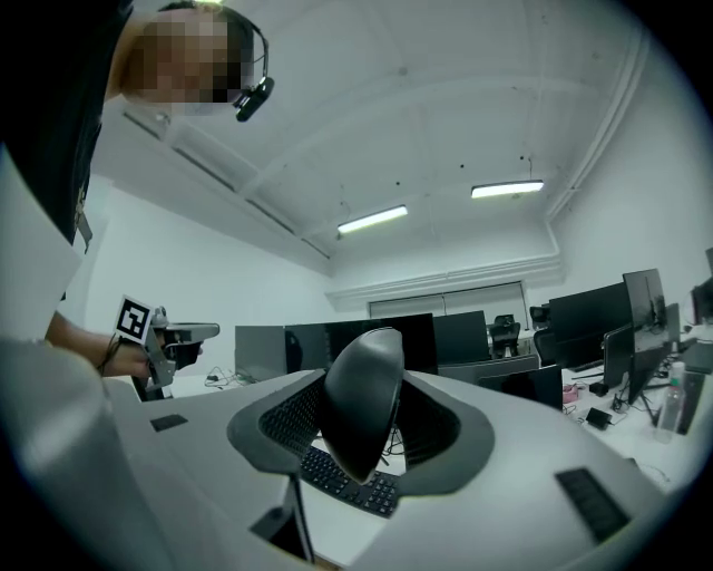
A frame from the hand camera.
1. Estimate the distance from the camera to the point at x=247, y=337. Tell me briefly.
Depth: 99 cm.
2. In this image, which is closer: the point at x=500, y=220 or the point at x=218, y=183? Answer in a sentence.
The point at x=218, y=183 is the nearer one.
3. Camera-to-point at x=398, y=132 range? Tell me briefly.
Around 172 cm.
